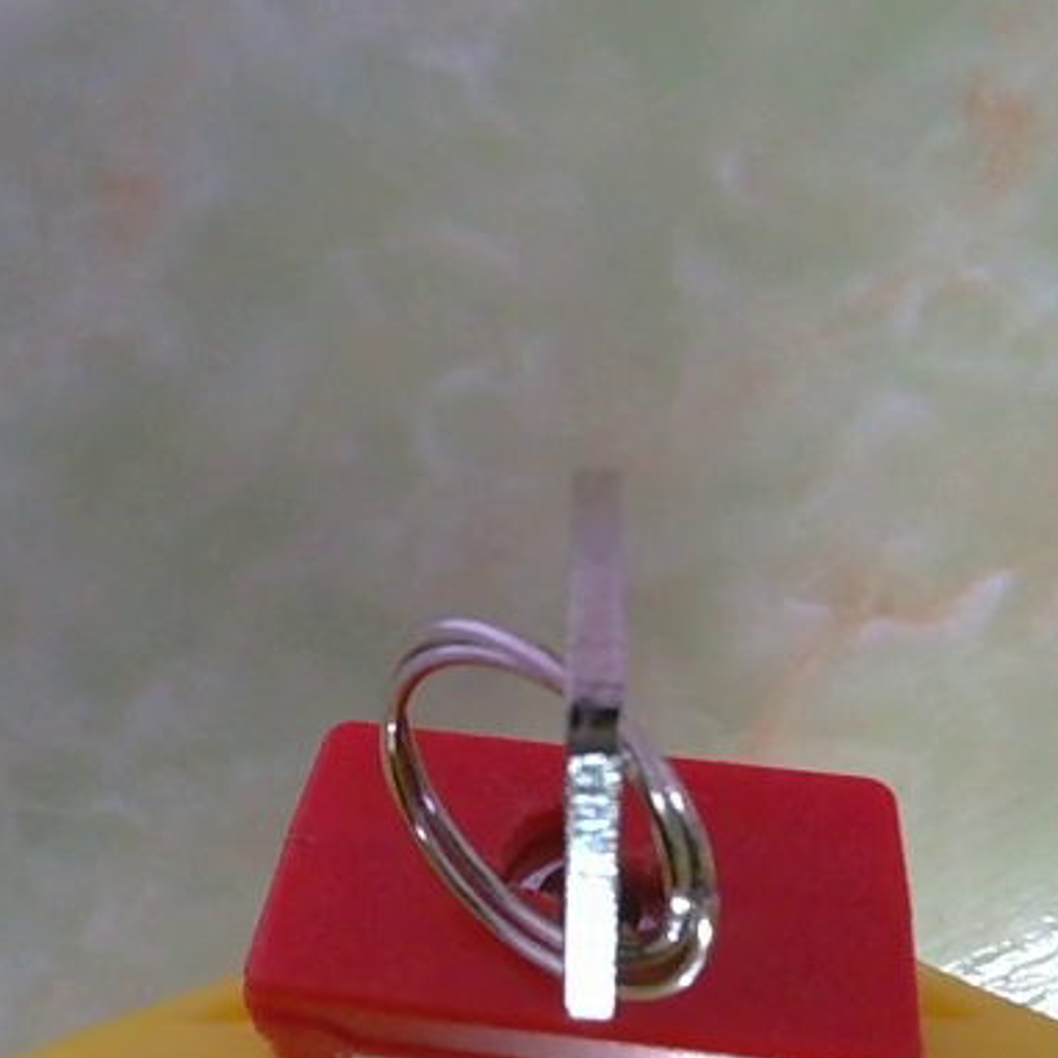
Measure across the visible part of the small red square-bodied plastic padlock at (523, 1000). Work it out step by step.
Actual size ~ 3.8 cm
Endpoints: (247, 970), (918, 1044)
Size in pixels = sqrt((918 - 247)**2 + (1044 - 970)**2) = 675 px
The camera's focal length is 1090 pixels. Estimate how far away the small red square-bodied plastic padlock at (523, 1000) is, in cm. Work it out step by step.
Distance = focal length * actual size / size in pixels = 1090 * 3.8 / 675 = 6.1 cm
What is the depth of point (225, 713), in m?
0.162
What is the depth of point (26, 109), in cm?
16.0
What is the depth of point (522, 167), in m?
0.150
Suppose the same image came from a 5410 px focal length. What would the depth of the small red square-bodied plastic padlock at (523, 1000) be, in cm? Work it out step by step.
Distance = focal length * actual size / size in pixels = 5410 * 3.8 / 675 = 30.5 cm
